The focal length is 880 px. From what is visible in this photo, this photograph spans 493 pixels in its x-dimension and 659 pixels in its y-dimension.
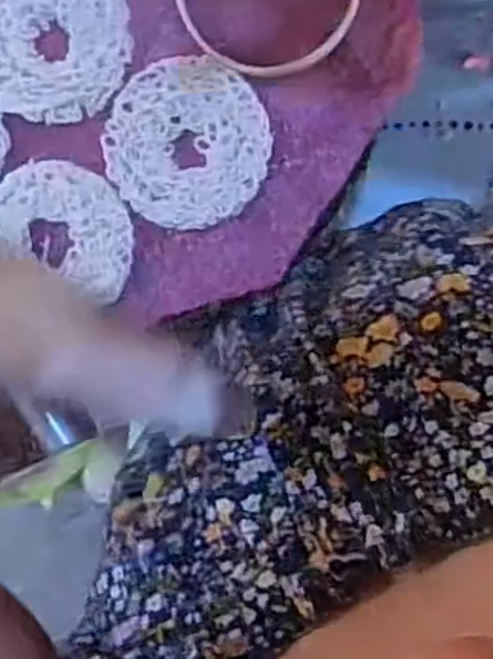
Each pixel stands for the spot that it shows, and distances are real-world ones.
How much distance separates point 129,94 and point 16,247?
3.79 inches

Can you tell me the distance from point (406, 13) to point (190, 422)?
23.0 centimetres

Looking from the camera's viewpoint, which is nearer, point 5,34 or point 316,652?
point 316,652

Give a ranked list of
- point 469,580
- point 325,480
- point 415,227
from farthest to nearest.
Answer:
point 415,227 → point 325,480 → point 469,580

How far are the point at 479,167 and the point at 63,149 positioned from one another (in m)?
0.296

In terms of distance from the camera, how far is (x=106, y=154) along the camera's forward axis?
0.444m

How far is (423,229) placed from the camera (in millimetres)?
396

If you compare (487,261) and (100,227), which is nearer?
(487,261)

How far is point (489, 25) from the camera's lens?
592 mm

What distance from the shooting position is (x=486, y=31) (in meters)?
0.593

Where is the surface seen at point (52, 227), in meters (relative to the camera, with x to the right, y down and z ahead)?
(-0.097, -0.051, 0.452)

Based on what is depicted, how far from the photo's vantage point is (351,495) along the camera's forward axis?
0.958ft

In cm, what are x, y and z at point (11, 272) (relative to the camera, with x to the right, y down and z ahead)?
(-6.5, -1.6, 24.8)

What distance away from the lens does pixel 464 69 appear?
23.68 inches

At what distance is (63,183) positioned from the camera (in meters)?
0.449

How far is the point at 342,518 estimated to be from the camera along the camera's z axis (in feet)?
0.944

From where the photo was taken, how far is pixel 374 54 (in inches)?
16.41

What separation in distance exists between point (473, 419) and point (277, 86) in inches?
8.37

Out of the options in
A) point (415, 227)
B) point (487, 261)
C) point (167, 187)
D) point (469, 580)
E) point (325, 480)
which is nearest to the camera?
point (469, 580)

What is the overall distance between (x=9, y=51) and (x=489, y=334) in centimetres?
28.2

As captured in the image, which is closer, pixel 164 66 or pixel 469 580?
pixel 469 580

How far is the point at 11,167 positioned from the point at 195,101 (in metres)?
0.100

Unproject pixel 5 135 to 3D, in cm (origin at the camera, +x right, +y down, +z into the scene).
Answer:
(-12.1, -9.7, 45.3)
